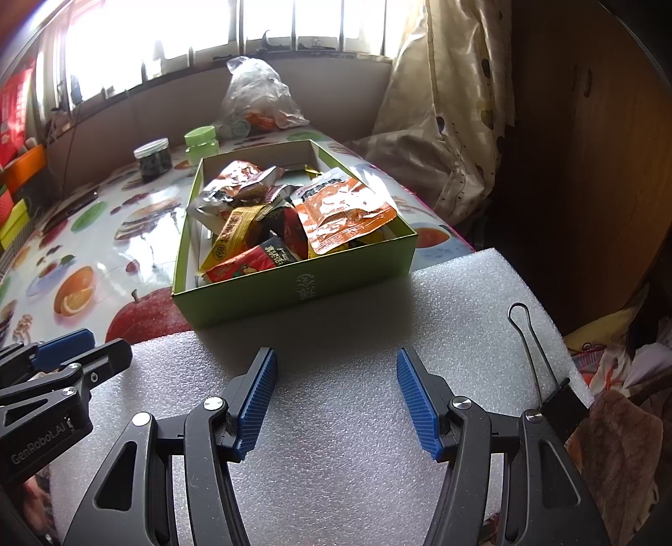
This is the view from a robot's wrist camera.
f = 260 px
**Compared with the spot at pixel [541, 200], is the spot at pixel [221, 489] farther from the camera?
[A] No
[B] Yes**
A

**Compared with the spot at pixel [255, 172], is the spot at pixel [483, 190] farther from the camera?
[A] Yes
[B] No**
A

**Compared with the spot at pixel [497, 342], is the spot at pixel [337, 104] farther from the camera?
[A] Yes
[B] No**
A

**So how far away from us is the spot at pixel [206, 138] in this picture?
[A] 0.32 m
[B] 0.50 m
[C] 0.14 m
[D] 0.21 m**
A

